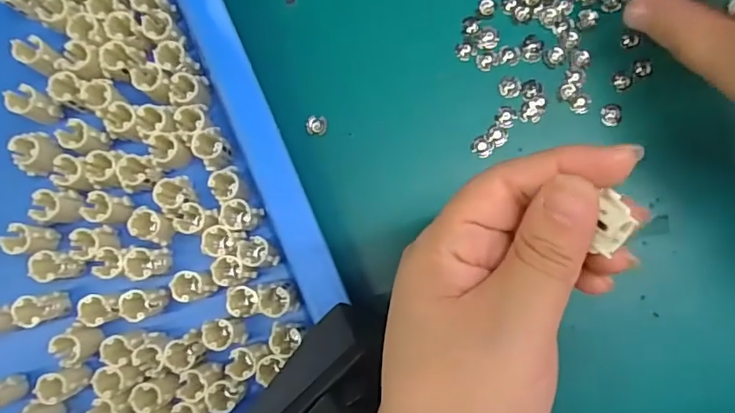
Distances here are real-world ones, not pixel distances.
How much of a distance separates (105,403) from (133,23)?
177mm

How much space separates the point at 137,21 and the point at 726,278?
31.7 cm

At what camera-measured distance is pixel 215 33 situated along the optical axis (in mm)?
242

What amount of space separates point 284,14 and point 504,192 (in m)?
0.17

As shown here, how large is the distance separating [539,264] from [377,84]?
0.485ft

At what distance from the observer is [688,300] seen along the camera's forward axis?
0.26 m

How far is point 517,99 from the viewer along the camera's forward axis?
25.8 centimetres

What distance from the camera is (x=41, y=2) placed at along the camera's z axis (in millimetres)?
268

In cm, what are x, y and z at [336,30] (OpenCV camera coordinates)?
(-1.5, -9.0, 27.8)

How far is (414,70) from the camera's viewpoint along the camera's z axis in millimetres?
271

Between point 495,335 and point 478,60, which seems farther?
point 478,60

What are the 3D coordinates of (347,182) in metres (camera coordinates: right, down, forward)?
(-0.009, -0.012, 0.268)

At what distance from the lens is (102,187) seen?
0.859ft

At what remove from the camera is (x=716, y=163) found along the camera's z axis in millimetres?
254

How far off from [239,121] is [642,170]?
19.4cm

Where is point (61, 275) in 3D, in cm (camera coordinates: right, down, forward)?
(-14.1, 3.2, 25.6)

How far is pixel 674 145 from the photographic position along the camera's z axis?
0.26 metres

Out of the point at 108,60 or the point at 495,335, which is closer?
the point at 495,335

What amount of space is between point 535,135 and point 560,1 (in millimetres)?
67

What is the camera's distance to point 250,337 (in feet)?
0.85
